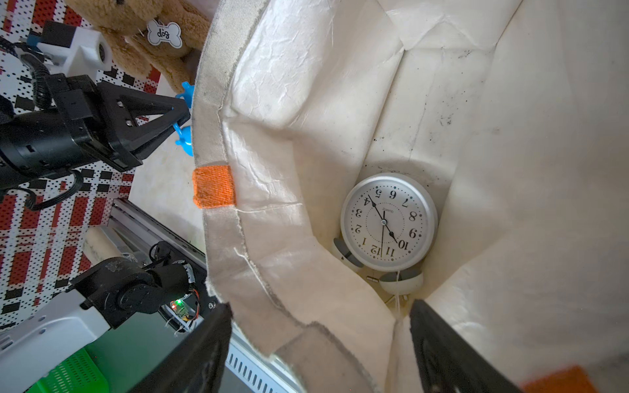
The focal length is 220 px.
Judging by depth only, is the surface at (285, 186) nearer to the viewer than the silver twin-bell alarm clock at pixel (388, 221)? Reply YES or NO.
YES
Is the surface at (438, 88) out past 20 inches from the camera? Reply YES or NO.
NO
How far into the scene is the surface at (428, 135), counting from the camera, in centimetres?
Approx. 28.3 centimetres
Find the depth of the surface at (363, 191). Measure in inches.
Approx. 10.5 inches
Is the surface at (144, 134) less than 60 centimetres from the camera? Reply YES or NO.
YES
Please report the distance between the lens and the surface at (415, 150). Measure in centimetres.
Approx. 28.8 centimetres
